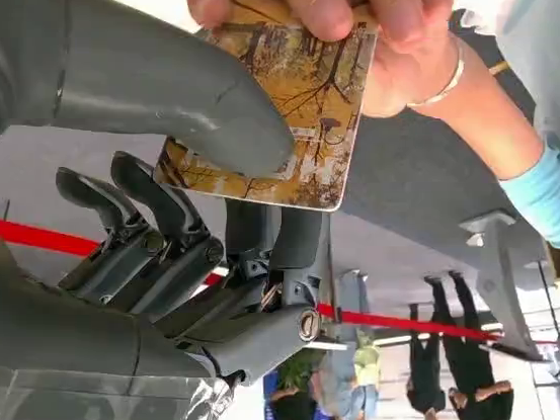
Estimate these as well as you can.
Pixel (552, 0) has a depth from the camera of 60.2 cm.
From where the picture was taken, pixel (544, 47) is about 61.3 cm away.
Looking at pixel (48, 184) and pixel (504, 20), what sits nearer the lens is pixel (504, 20).
